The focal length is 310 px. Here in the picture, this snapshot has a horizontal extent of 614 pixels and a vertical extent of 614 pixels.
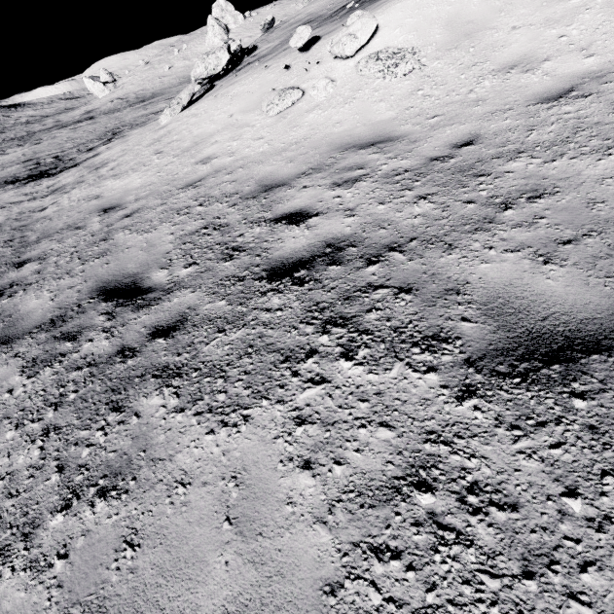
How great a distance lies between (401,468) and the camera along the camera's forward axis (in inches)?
64.8

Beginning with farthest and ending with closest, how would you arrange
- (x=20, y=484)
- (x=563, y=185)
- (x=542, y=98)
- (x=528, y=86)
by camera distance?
(x=528, y=86) > (x=542, y=98) > (x=563, y=185) > (x=20, y=484)

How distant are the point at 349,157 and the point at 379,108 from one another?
4.80ft

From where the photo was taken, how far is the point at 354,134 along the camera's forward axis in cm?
516

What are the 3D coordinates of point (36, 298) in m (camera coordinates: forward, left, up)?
(4.65, 4.03, 0.13)

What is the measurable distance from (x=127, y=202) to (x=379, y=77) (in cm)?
557

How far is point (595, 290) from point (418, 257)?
119 centimetres

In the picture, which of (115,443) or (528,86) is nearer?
(115,443)

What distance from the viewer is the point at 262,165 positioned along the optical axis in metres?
5.51

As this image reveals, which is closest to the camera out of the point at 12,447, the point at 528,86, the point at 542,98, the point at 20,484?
the point at 20,484

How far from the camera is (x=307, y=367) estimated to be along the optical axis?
2.24m

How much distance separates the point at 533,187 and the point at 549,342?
183 centimetres

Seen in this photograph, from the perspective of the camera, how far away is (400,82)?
535 cm

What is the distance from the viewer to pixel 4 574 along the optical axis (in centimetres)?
181

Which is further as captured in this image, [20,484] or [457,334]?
[20,484]

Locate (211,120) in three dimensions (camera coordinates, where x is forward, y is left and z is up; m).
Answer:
(8.23, 2.50, 4.91)

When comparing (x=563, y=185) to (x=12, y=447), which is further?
(x=563, y=185)

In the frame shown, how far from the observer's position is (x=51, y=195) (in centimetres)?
1009

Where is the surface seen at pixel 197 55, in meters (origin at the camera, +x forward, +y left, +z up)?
(36.93, 12.95, 29.61)

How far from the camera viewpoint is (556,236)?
2.46 metres

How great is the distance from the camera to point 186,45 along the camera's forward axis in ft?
126

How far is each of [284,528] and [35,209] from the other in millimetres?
11954

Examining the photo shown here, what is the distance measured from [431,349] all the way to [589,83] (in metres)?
4.51
